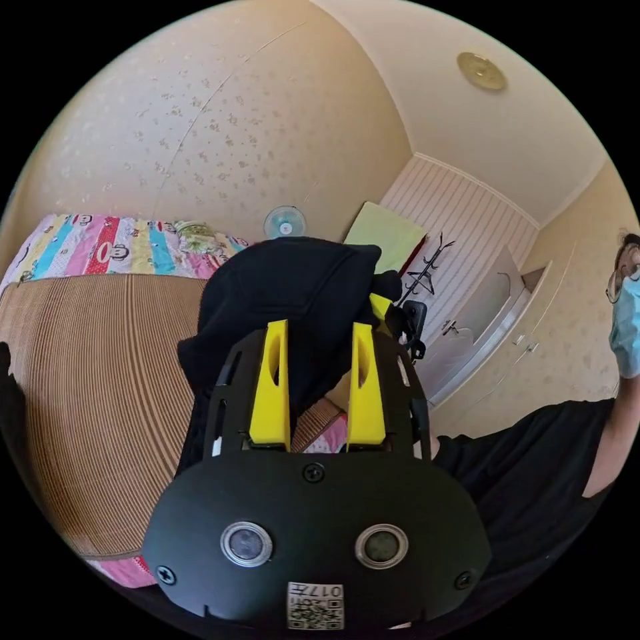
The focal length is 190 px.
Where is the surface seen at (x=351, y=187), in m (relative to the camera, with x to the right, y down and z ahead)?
(0.392, -1.829, 2.073)

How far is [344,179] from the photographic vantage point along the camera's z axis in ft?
6.266

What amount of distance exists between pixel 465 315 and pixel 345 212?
2.153 m

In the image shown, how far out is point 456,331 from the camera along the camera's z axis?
7.000 feet

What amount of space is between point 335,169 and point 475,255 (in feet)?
6.949

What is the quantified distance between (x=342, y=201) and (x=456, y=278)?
1.871 m

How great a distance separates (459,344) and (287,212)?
269.8 cm

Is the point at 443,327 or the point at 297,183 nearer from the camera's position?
the point at 297,183

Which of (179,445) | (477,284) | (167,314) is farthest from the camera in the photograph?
(477,284)

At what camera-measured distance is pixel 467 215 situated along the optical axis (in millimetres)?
1892

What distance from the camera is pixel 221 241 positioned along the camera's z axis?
1.374m

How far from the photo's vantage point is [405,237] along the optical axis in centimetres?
223.5

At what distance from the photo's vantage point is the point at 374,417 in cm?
6.8

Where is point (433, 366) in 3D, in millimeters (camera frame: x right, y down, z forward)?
(1633, 576, 2436)

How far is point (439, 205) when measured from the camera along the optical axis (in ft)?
6.883

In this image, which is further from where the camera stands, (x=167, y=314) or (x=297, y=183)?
(x=297, y=183)

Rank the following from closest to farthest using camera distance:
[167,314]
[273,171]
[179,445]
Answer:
[179,445], [167,314], [273,171]

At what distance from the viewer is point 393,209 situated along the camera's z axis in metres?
2.506

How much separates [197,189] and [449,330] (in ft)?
10.087

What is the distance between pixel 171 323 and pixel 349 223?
2702mm

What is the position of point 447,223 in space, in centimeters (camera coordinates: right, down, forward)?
(178.4, -147.7, 209.3)

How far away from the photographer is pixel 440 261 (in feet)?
7.405

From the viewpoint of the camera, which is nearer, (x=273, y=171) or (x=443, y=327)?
(x=273, y=171)
